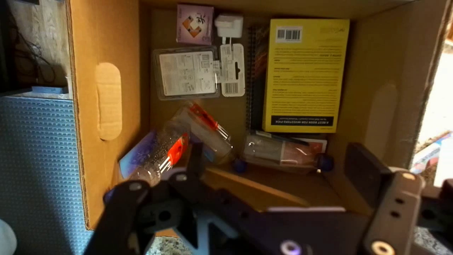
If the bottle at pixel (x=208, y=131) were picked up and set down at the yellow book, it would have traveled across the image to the right.
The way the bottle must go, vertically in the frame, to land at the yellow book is up.
